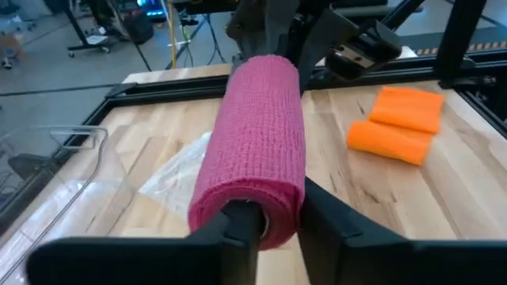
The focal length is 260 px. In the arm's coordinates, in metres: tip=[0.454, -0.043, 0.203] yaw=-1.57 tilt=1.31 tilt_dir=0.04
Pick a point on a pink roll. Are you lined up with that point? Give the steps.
Pink roll: at (252, 169)
Where the gripper would land if lowered straight down: (279, 189)
Offset right in the picture ≈ -0.008 m
Offset up in the picture ≈ -0.016 m (as if seen from straight overhead; perspective puts the point's pixel above the landing spot)
Picture right, in the arm's axes = (cos(yaw), sin(yaw)) = (cos(-1.57), sin(-1.57)) = (0.001, -1.000)
Picture up, in the arm's axes = (-sin(yaw), cos(yaw)) = (1.000, 0.001)
Move = offset right × picture right + offset up × picture up = -0.008 × (0.001, -1.000) + (-0.016) × (1.000, 0.001) = (-0.016, 0.008) m
Target = tip + move = (0.454, -0.043) + (-0.016, 0.008) = (0.438, -0.035) m
Distance to move = √((-0.016)² + 0.008²) = 0.018 m
Lined up (within 0.02 m)? 0.018 < 0.02, so yes
